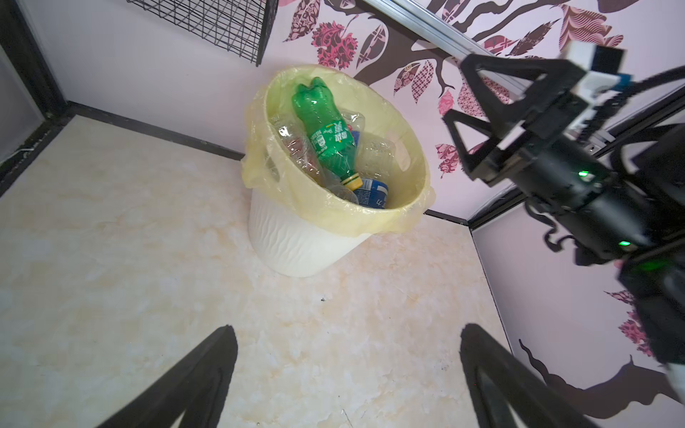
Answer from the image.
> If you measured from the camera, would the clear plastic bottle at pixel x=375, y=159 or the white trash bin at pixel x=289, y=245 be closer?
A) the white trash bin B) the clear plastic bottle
A) the white trash bin
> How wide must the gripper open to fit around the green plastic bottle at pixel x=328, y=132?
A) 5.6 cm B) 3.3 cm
A) 5.6 cm
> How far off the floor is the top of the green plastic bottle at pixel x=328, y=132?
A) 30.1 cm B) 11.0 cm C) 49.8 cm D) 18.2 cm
A) 30.1 cm
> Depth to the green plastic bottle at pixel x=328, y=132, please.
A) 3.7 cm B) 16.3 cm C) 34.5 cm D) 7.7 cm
C) 34.5 cm
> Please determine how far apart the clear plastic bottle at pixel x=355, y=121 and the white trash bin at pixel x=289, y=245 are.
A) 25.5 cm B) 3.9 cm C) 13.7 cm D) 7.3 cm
A) 25.5 cm
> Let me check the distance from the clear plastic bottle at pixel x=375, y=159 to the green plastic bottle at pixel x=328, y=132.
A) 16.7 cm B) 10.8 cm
A) 16.7 cm
